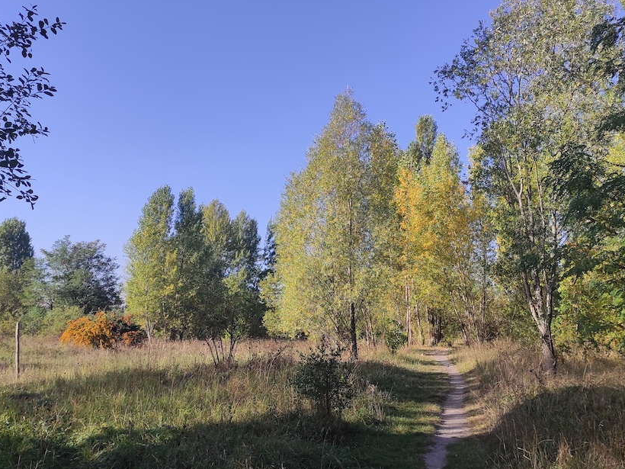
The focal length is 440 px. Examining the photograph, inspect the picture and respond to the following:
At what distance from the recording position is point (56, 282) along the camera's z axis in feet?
156

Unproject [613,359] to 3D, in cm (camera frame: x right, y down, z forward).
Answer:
(868, 361, 1242)

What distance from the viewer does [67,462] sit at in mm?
5523

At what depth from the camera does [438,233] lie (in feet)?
72.6

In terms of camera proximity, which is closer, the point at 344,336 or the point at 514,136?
the point at 514,136

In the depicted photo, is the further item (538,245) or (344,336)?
(344,336)

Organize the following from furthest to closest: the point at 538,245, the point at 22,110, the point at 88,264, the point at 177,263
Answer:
1. the point at 88,264
2. the point at 177,263
3. the point at 538,245
4. the point at 22,110

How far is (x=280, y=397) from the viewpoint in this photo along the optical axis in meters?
8.26

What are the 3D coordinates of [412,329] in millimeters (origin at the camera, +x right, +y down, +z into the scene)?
(7438, 7089, 32324)

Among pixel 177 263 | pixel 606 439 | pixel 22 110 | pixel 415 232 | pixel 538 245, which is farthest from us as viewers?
pixel 177 263

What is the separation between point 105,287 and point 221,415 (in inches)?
1908

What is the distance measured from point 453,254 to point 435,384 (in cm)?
947

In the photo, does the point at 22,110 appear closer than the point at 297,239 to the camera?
Yes

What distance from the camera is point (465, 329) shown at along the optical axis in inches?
1032

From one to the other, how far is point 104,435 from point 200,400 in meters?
2.04

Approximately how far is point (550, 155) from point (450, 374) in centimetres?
933

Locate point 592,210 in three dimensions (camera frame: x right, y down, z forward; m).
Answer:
(4.38, -0.37, 6.82)

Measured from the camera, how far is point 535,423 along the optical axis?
6.88m

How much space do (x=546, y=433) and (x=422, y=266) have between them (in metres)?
16.1

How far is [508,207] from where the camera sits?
12759mm

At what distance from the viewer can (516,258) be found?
1195cm

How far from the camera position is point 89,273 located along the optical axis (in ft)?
160

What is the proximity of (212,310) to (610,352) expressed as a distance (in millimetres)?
25051
